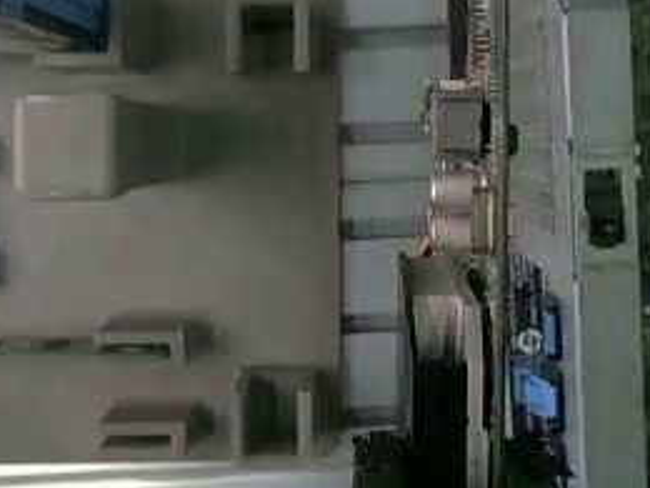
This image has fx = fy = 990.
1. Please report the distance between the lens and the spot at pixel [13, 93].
~41.3cm
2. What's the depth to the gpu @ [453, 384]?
~14.1cm
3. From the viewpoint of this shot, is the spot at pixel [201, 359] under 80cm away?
yes
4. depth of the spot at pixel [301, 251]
~41.7cm
